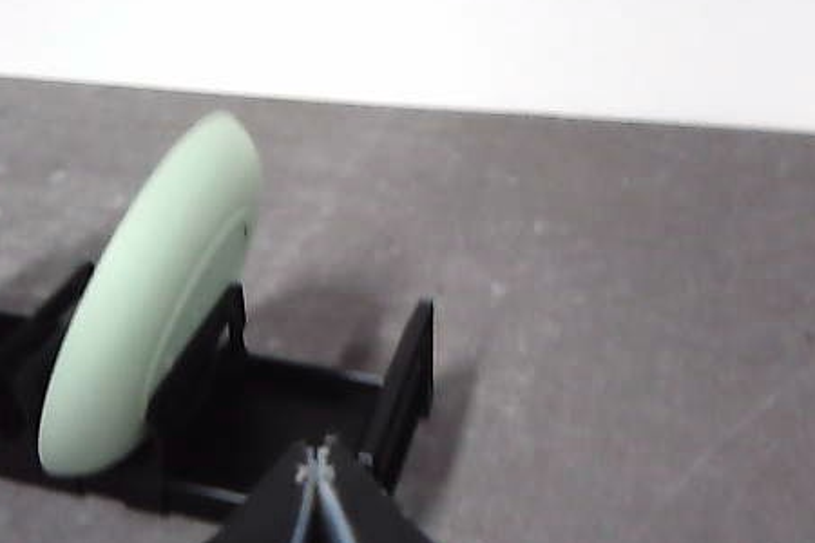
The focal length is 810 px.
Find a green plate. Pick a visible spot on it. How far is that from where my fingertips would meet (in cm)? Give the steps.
Where the fingertips would meet: pixel (316, 462), depth ≈ 13.4 cm
Green plate: pixel (154, 317), depth ≈ 33.7 cm
Ahead = object depth − fingertip depth = 33.7 − 13.4 = 20.3 cm
Right of the fingertips ≈ -6.7 cm
Down from the fingertips ≈ -2.1 cm
Distance = √(ahead² + right² + down²) = √(20.3² + (-6.7)² + (-2.1)²) = 21.5 cm
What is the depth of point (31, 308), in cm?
58.4
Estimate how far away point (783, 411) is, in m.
0.451
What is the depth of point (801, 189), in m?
0.624
